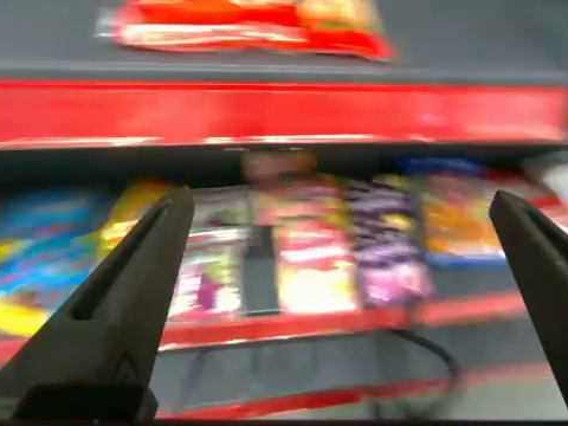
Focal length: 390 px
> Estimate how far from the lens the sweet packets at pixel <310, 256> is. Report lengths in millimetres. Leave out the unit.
616
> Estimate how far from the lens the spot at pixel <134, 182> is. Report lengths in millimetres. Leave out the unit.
699
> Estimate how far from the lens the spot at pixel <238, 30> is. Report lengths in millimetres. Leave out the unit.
255
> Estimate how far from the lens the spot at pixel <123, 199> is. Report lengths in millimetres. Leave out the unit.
675
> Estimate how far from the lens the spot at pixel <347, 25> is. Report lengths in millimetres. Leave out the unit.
260
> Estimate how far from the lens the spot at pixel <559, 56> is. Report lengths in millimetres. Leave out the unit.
295
